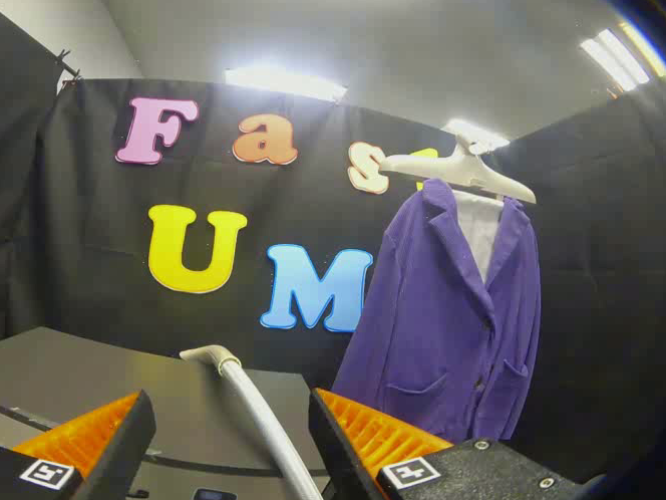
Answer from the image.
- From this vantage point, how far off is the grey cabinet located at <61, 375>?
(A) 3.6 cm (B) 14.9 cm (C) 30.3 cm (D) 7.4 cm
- (C)
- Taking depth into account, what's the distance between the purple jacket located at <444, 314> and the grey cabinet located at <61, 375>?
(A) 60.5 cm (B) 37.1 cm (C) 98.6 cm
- (A)
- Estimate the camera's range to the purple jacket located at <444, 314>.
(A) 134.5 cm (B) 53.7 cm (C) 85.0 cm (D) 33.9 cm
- (B)
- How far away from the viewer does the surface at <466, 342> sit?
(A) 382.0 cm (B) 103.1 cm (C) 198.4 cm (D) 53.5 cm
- (D)
